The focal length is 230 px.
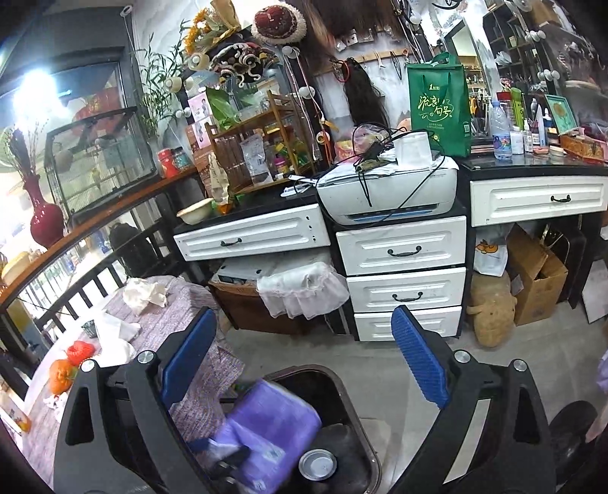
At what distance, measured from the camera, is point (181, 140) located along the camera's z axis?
1.228m

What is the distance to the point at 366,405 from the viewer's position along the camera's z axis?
0.727m

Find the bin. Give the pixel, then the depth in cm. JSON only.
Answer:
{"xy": [353, 414], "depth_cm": 29.2}

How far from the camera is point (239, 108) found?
0.946 metres

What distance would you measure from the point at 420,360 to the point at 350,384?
93.3 cm

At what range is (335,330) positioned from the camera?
1092 millimetres

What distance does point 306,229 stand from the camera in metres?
0.766

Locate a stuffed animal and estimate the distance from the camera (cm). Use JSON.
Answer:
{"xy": [490, 308], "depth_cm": 67.1}

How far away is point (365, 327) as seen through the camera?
891 millimetres

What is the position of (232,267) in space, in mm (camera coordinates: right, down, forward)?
(-373, 108, 1164)

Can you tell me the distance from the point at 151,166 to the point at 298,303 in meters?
1.097

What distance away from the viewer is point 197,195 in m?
1.415

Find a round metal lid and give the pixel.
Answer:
(317, 464)

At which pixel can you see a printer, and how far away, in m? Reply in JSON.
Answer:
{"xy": [387, 190], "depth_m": 0.584}

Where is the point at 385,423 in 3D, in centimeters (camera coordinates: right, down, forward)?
(29.0, 64.0, 63.0)

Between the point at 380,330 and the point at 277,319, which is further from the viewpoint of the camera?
the point at 277,319

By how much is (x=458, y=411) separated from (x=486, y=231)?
3.459 feet

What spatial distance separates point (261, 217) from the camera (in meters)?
0.801

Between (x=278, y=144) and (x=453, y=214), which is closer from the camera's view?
(x=453, y=214)

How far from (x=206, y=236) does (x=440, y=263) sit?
3.002 ft

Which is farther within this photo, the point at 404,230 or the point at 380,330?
the point at 380,330
